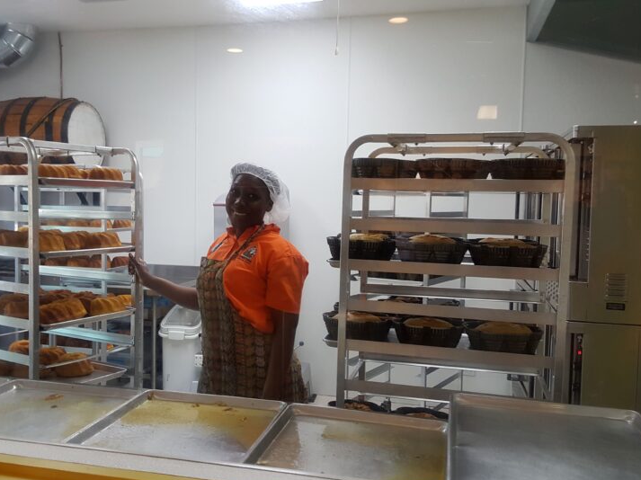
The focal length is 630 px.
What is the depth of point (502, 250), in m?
1.91
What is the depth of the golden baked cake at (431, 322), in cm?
198.1
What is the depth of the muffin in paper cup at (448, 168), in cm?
184.6
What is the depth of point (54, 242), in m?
2.23
